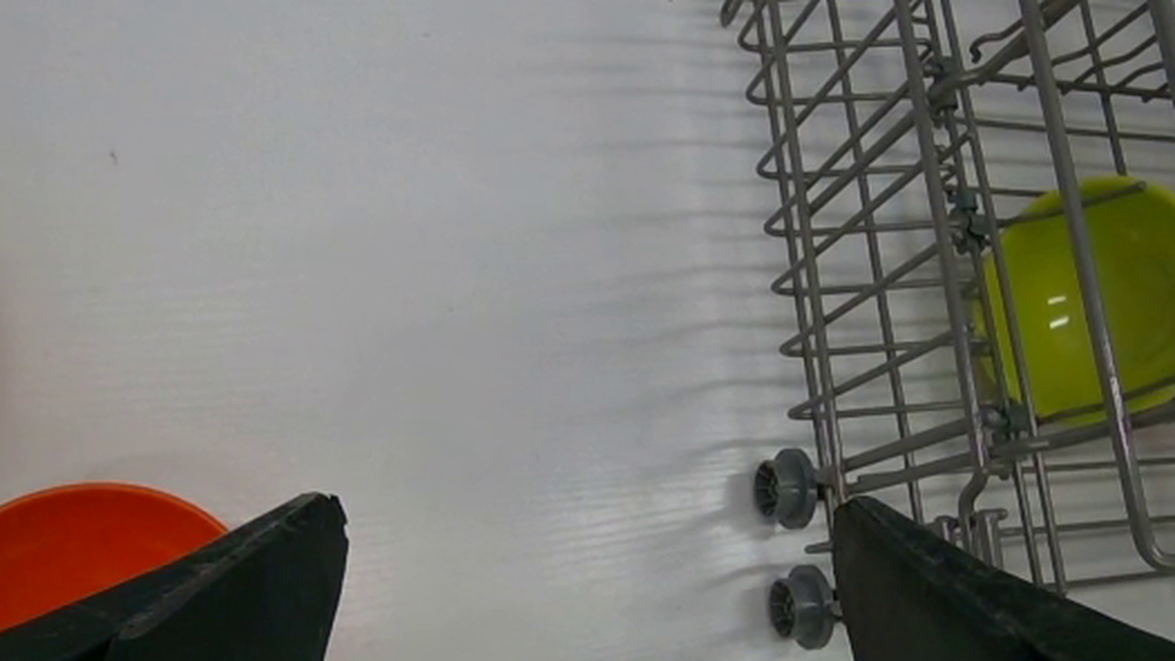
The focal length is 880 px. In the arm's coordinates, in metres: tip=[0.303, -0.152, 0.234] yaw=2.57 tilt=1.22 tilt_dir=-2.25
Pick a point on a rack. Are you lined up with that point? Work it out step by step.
Rack: at (943, 92)
Spot straight below the gripper: (463, 619)
Gap right in the image: about 0.128 m
Gap up in the image: about 0.154 m
Image right, in the arm's axes = (cos(yaw), sin(yaw)) = (cos(2.57), sin(2.57)) = (-0.841, 0.541)
Image up, in the arm's axes = (-sin(yaw), cos(yaw)) = (-0.541, -0.841)
Move = gap right * image right + gap up * image up = 0.128 * (-0.841, 0.541) + 0.154 * (-0.541, -0.841) = (-0.191, -0.060) m
Goal = tip + move = (0.303, -0.152) + (-0.191, -0.060) = (0.112, -0.212) m
Distance to move = sqrt((-0.191)^2 + (-0.060)^2) = 0.200 m
Lined up (within 0.02 m)? 0.200 >= 0.02, so no
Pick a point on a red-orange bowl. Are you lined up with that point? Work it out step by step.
Red-orange bowl: at (61, 543)
Spot straight below the gripper: (463, 619)
Gap right in the image: about -0.140 m
Gap up in the image: about 0.019 m
Image right, in the arm's axes = (cos(yaw), sin(yaw)) = (cos(2.57), sin(2.57)) = (-0.841, 0.541)
Image up, in the arm's axes = (-sin(yaw), cos(yaw)) = (-0.541, -0.841)
Move = gap right * image right + gap up * image up = -0.140 * (-0.841, 0.541) + 0.019 * (-0.541, -0.841) = (0.107, -0.092) m
Goal = tip + move = (0.303, -0.152) + (0.107, -0.092) = (0.410, -0.244) m
Distance to move = sqrt(0.107^2 + (-0.092)^2) = 0.141 m
Lined up (within 0.02 m)? 0.141 >= 0.02, so no
